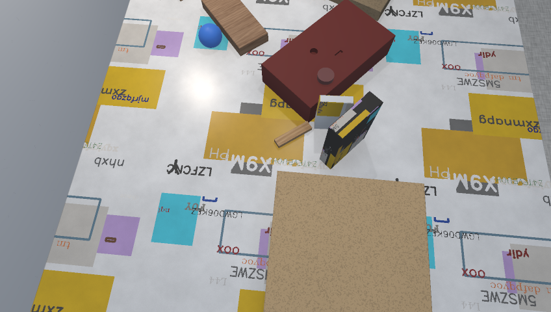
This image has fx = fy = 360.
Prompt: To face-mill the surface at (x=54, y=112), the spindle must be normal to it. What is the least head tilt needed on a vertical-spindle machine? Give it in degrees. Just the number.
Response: 90

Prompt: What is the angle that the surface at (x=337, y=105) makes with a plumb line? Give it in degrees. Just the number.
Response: 2

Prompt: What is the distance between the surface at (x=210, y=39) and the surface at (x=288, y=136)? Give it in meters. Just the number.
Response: 0.21

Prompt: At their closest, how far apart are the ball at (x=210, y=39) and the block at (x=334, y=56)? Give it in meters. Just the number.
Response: 0.10

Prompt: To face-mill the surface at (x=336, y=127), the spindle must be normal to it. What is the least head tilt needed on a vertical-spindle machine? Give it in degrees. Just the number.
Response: 1

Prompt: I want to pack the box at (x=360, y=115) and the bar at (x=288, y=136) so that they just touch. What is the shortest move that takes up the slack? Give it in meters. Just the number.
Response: 0.04

